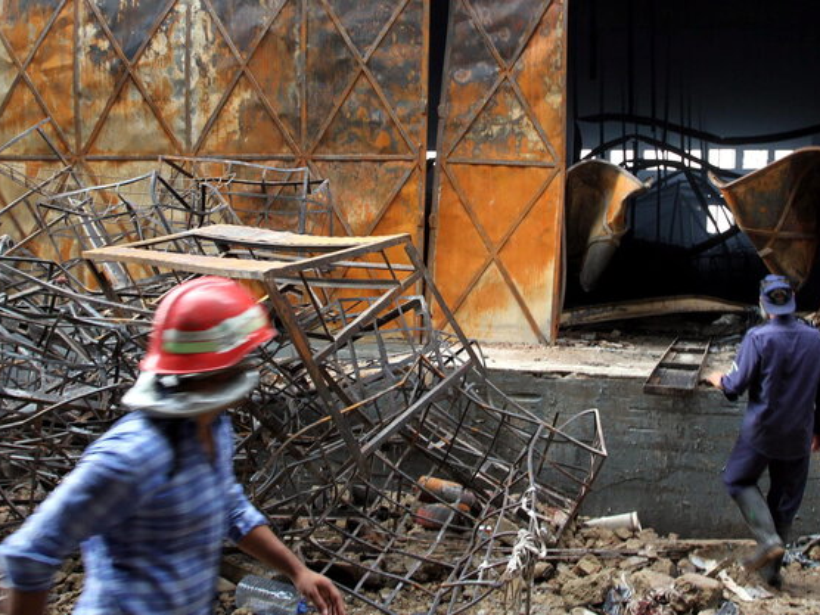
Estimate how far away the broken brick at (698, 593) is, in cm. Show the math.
Endpoints: (673, 596), (723, 596)
True span ≈ 28.1 cm
Span in pixels = 723 - 673 = 50 px
Focal length ≈ 850 px
Distance from the camera = focal length * true span / span in pixels = 850 * 28.1 / 50 = 477.7 cm
